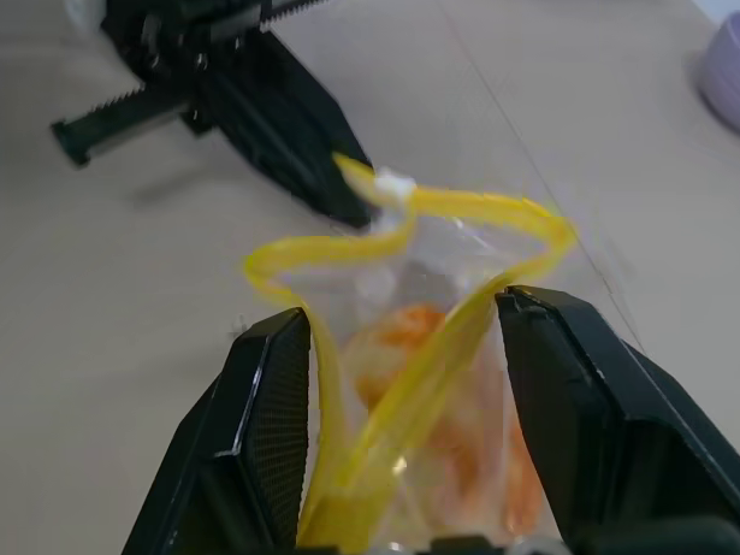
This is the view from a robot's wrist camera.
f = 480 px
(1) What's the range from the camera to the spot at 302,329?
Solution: 3.7 inches, roughly.
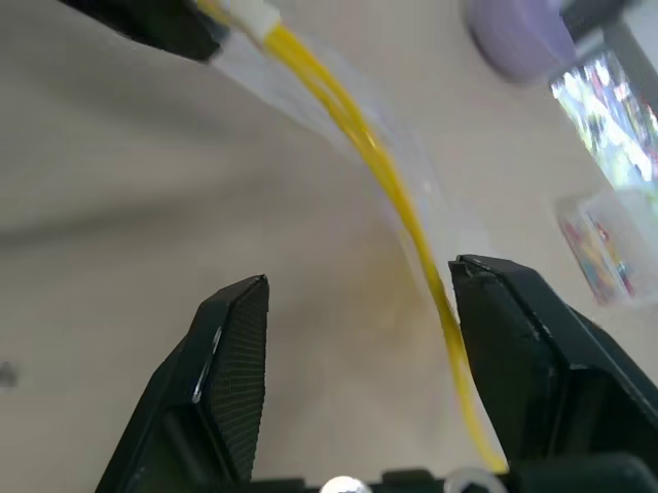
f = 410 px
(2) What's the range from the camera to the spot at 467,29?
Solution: 17.4 inches, roughly.
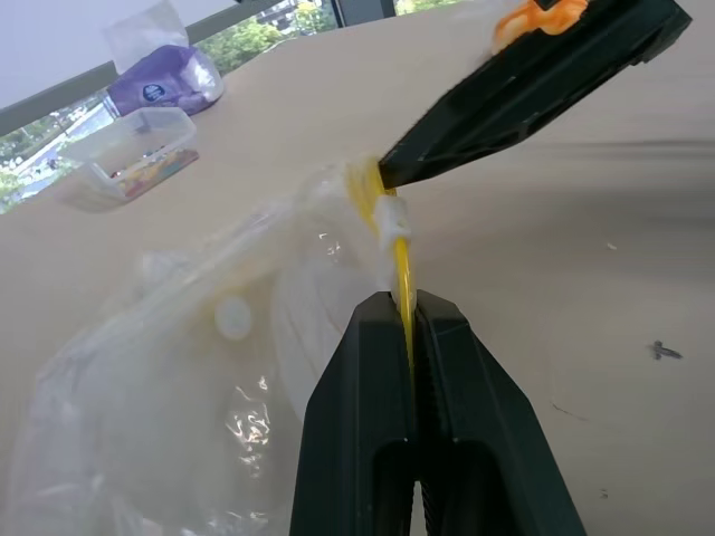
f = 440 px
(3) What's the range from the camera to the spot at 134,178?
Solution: 15.3 inches, roughly.
